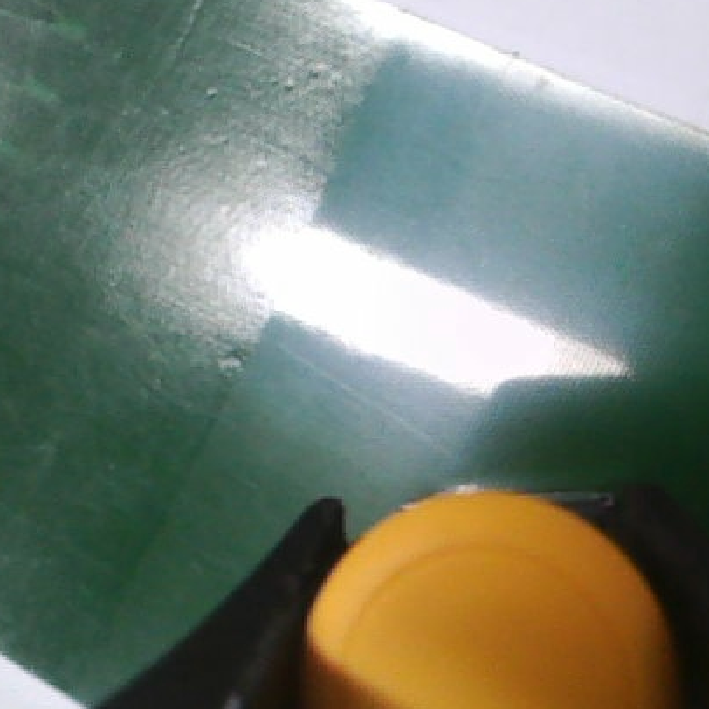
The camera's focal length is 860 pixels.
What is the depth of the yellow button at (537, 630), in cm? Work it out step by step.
Real span ≈ 3.6 cm
Endpoints: (308, 630), (667, 630)
Span in pixels = 667 - 308 = 359 px
Depth = focal length · real span / span in pixels = 860 · 3.6 / 359 = 8.6 cm
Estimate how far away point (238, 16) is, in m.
0.18
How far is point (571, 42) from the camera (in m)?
0.24
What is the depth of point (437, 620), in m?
0.08
